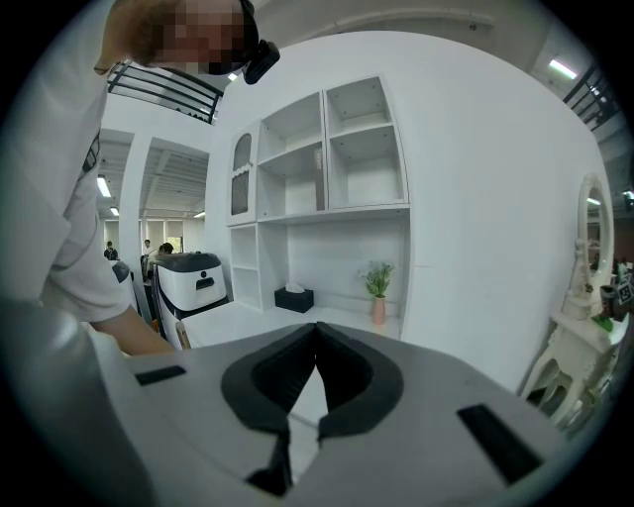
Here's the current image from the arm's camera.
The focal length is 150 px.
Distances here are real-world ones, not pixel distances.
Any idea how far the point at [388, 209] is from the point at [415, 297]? The distance from the point at [388, 209] to the point at [415, 297] is 45.7 centimeters.
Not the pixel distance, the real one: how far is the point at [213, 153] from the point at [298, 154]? Straight-line distance, the point at [213, 153] to the point at [298, 154]: 164.5 centimeters.
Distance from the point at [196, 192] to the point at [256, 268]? The distance of the point at [256, 268] from the point at [196, 192] is about 391.3 centimeters.
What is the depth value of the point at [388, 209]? The depth of the point at [388, 209] is 45.9 centimeters.
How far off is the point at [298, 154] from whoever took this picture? The depth of the point at [298, 154] is 63.9 centimeters.
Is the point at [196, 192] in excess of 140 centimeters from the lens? yes
